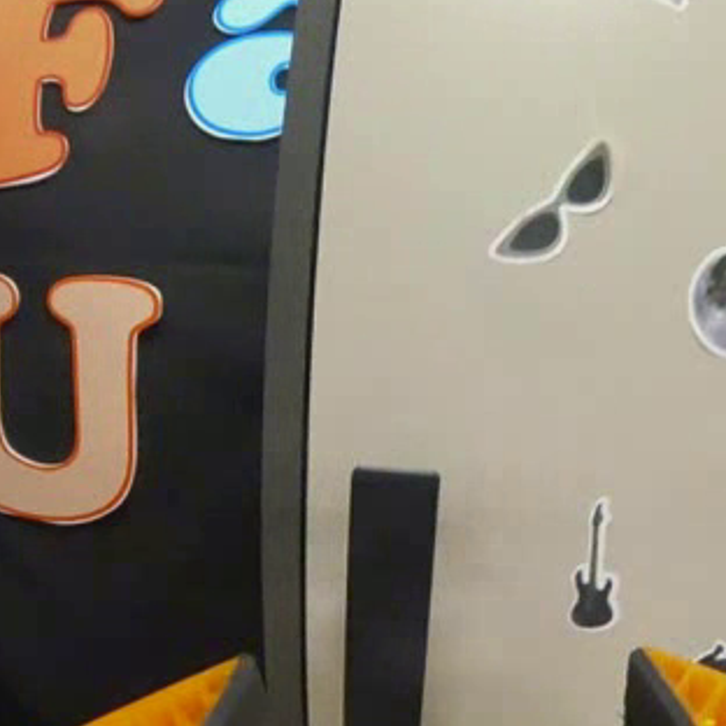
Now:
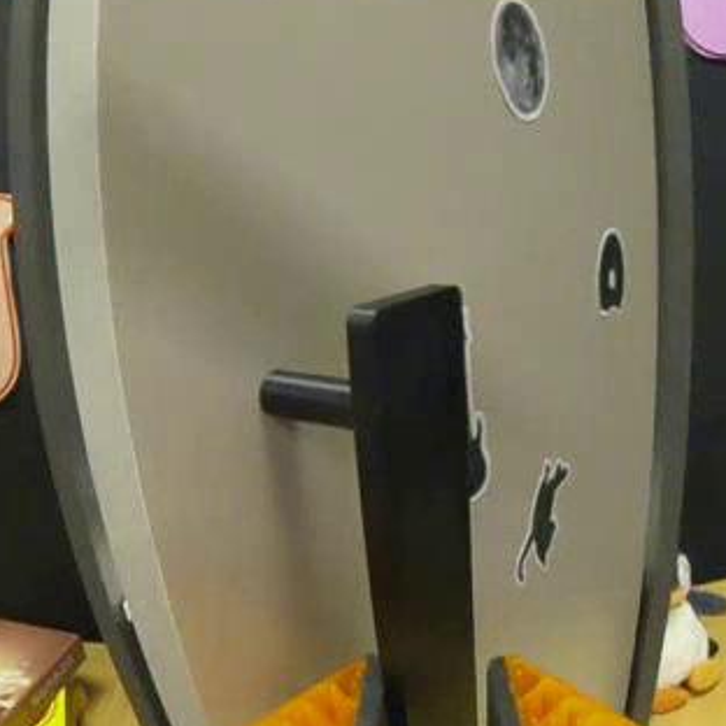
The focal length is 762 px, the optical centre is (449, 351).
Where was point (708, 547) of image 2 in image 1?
out of view
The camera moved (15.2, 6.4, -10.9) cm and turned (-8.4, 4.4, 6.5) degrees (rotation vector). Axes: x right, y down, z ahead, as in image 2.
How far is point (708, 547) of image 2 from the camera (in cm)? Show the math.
Same point in image 1: out of view, so can't triangulate
Estimated depth: about 108.4 cm
